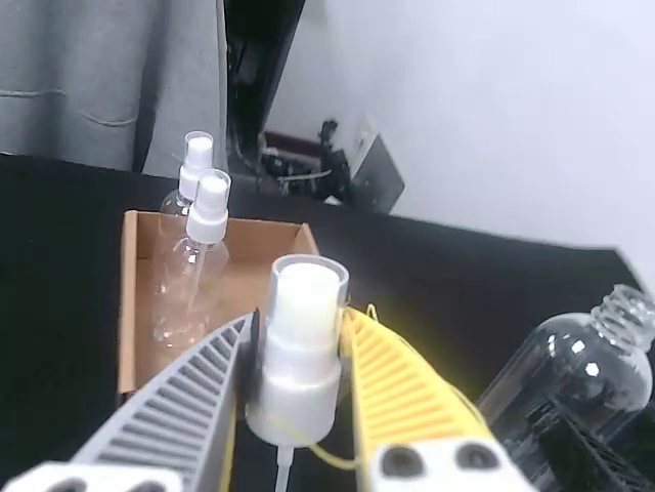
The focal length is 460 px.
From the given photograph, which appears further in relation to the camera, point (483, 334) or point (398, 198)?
point (398, 198)

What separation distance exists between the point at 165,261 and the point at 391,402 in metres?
0.254

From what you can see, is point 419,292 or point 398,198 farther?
point 398,198

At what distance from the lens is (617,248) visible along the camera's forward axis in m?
0.779

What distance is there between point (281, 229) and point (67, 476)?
35.4 centimetres

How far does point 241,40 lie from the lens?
1299 millimetres

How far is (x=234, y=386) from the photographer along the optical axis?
4.23 inches

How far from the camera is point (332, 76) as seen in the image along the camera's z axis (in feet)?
4.635

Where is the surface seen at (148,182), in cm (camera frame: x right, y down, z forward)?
(-16.8, -5.8, 46.9)

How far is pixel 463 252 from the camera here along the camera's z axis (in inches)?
23.28

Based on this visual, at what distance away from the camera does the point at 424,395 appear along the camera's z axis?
94mm

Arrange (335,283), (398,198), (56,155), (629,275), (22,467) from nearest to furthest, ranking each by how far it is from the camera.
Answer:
(335,283)
(22,467)
(56,155)
(629,275)
(398,198)

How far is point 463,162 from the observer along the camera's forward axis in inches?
44.06

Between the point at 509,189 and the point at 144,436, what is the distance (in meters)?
1.028

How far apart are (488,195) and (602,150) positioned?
0.838 ft

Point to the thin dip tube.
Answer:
[281,474]

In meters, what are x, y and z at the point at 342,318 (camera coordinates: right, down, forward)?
(0.007, 0.020, 0.121)

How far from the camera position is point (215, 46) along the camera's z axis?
0.526 m
